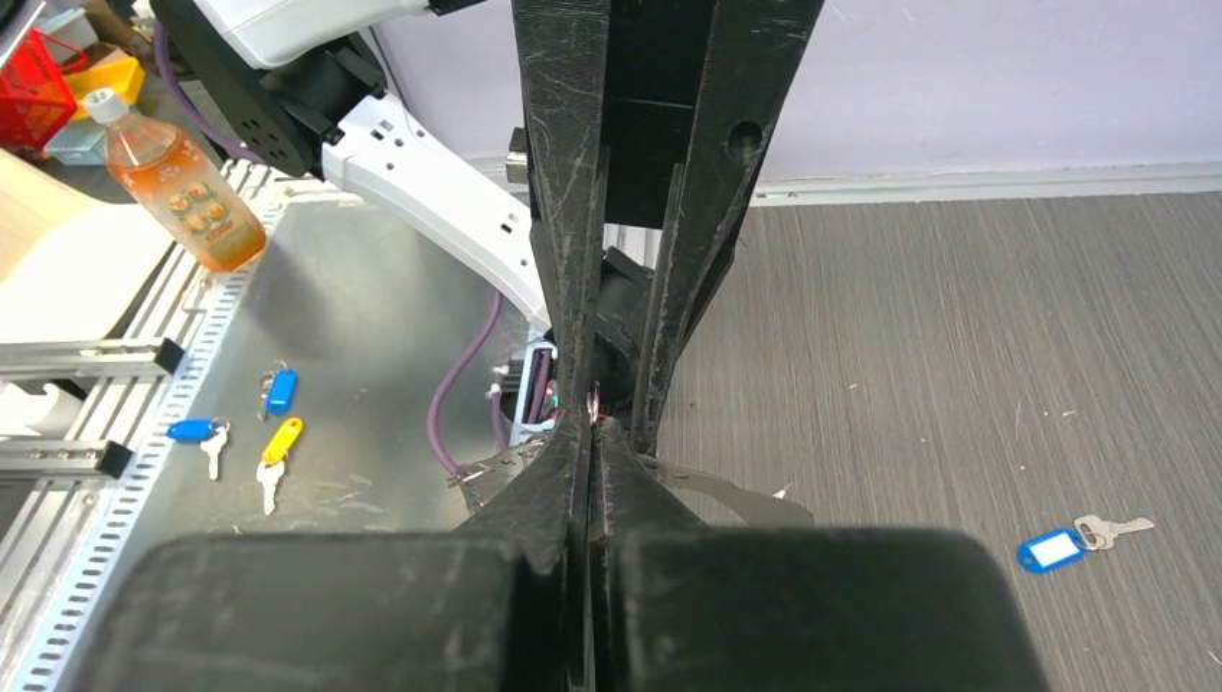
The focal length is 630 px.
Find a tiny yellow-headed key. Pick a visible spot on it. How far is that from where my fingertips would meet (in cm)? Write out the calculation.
Where the fingertips would meet: pixel (590, 429), depth: about 14.9 cm
Tiny yellow-headed key: pixel (277, 447), depth: about 56.8 cm
Forward = object depth - fingertip depth = 56.8 - 14.9 = 41.9 cm
Right of the fingertips: about -29.6 cm
Down from the fingertips: about 6.8 cm
Total distance = sqrt(forward^2 + right^2 + down^2) = sqrt(41.9^2 + (-29.6)^2 + 6.8^2) = 51.7 cm
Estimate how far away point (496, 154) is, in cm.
74.9
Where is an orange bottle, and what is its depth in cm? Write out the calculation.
Location: (159, 165)
Edge pixels: (142, 204), (197, 149)
Size in pixels = sqrt((197 - 142)^2 + (204 - 149)^2) = 78 px
Real size: about 7.5 cm
Depth = focal length * real size / size in pixels = 630 * 7.5 / 78 = 60.6 cm
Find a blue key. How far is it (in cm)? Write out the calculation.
Location: (281, 389)
Edge pixels: (276, 414), (286, 369)
Size in pixels = sqrt((286 - 276)^2 + (414 - 369)^2) = 46 px
Real size: about 4.6 cm
Depth = focal length * real size / size in pixels = 630 * 4.6 / 46 = 63.0 cm
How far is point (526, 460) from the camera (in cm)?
53.6
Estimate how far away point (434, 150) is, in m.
0.428
